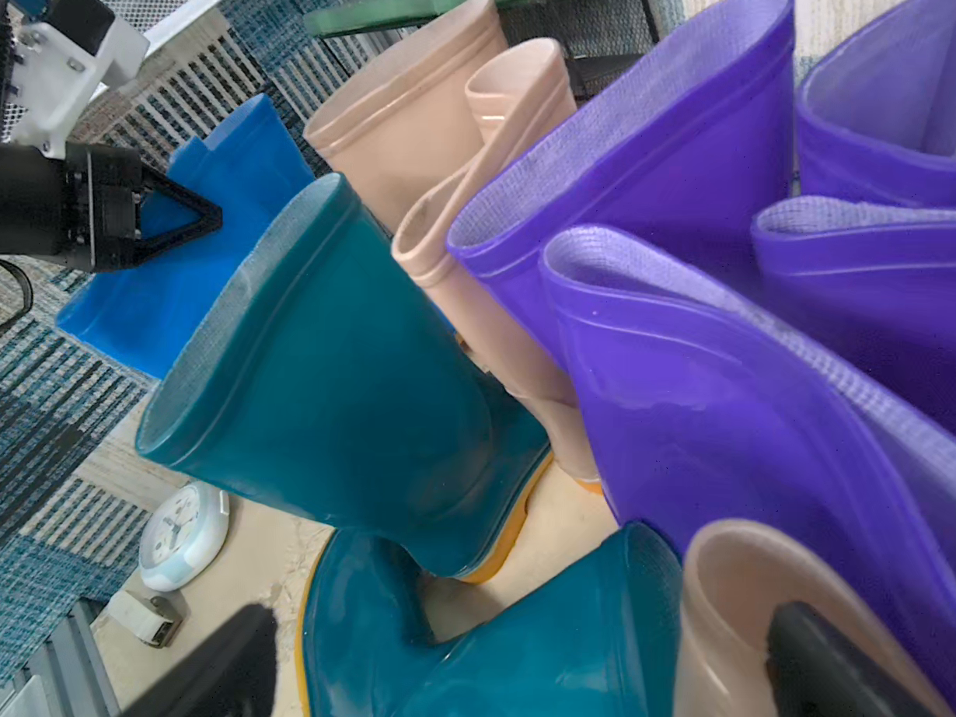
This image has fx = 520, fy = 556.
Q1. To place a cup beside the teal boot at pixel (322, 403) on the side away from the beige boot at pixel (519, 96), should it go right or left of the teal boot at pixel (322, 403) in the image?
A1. Left

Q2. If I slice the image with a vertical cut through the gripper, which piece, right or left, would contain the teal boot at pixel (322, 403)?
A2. Left

